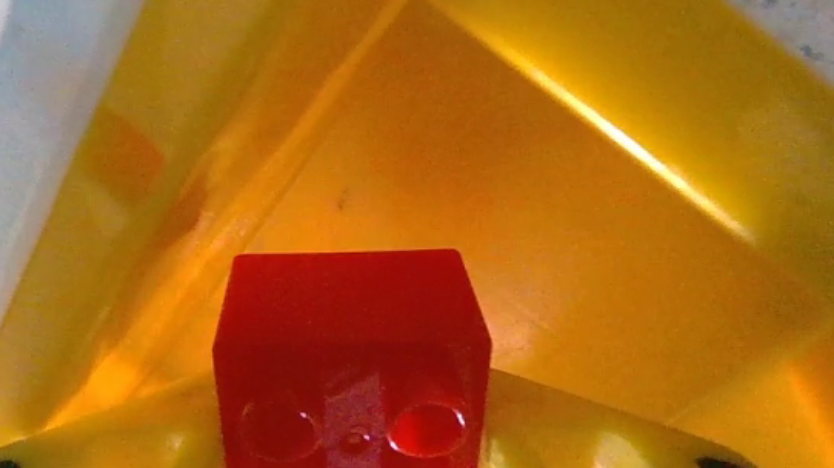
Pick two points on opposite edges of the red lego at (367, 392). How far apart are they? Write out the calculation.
Actual size ≈ 3.1 cm
Opposite edges: (217, 392), (485, 392)
Apparent size = 485 - 217 = 268 px
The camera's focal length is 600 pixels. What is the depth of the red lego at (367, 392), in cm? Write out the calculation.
Depth = focal length * actual size / apparent size = 600 * 3.1 / 268 = 6.9 cm
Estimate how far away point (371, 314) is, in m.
0.07
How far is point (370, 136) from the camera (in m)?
0.12
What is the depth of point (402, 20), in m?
0.12
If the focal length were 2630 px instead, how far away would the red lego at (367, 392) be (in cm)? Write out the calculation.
Depth = focal length * actual size / apparent size = 2630 * 3.1 / 268 = 30.4 cm
